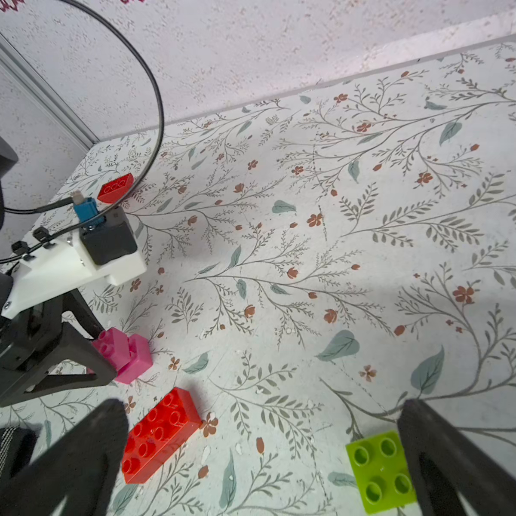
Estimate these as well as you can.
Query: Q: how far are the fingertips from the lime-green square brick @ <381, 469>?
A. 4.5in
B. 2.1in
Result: A. 4.5in
